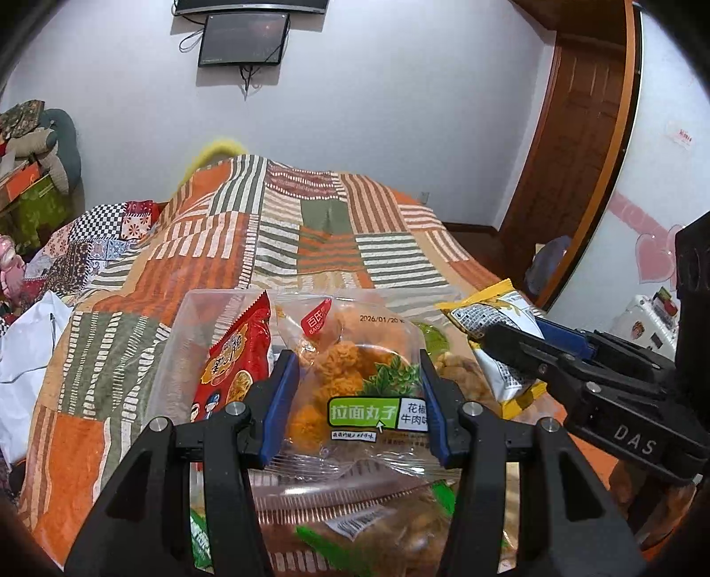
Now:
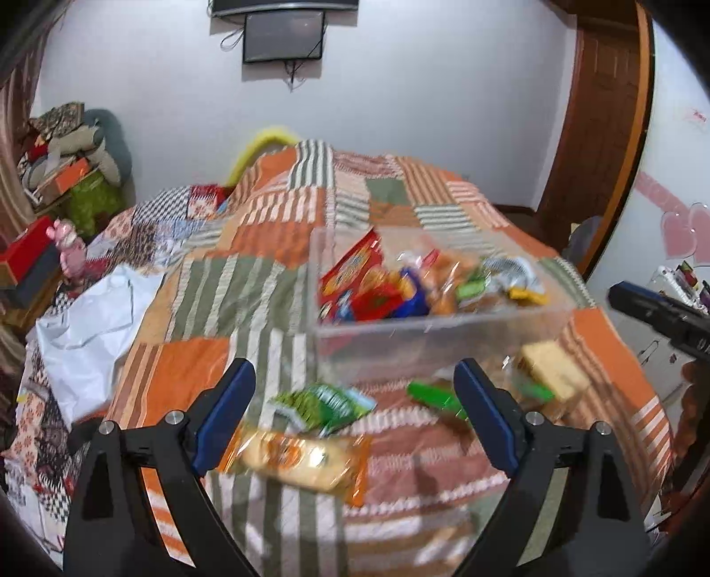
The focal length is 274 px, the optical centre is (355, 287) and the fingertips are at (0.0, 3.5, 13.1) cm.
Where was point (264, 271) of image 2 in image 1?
[147, 335]
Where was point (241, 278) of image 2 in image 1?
[121, 344]
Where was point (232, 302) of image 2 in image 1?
[109, 375]
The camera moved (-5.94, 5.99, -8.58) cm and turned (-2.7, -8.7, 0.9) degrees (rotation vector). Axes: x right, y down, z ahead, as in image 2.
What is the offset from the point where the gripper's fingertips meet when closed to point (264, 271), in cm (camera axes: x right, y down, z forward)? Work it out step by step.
Same point in image 1: (147, 335)
Lens distortion: too large to triangulate
Estimated depth ≈ 32.4 cm
Right of the camera ≈ -11.2 cm
Down from the camera ≈ -1.9 cm
Offset = (right, down, depth) − fingertips = (-11.2, -1.9, 32.4) − (0.0, 3.5, 13.1) = (-11.2, -5.4, 19.3) cm
Between the fingers? no
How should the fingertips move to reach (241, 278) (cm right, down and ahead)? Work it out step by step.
Same point in image 1: (121, 344)
Lens distortion: too large to triangulate
Estimated depth ≈ 31.0 cm
Right of the camera ≈ -13.8 cm
Down from the camera ≈ -1.1 cm
Offset = (right, down, depth) − fingertips = (-13.8, -1.1, 31.0) − (0.0, 3.5, 13.1) = (-13.8, -4.6, 17.9) cm
Between the fingers? no
